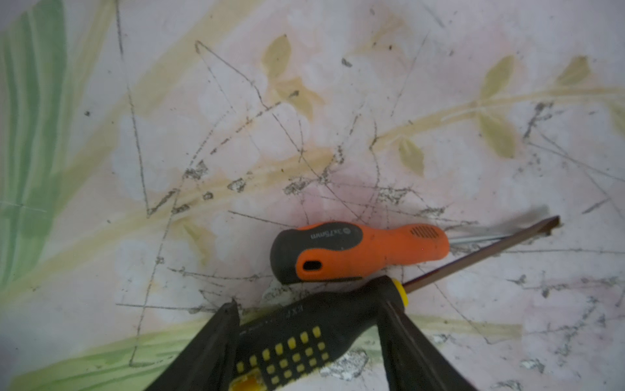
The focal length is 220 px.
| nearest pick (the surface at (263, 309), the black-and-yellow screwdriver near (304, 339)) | black-and-yellow screwdriver near (304, 339) |
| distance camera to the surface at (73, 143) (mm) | 101 |
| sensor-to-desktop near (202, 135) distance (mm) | 105 |
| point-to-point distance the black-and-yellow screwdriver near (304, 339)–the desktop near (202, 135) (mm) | 97 |
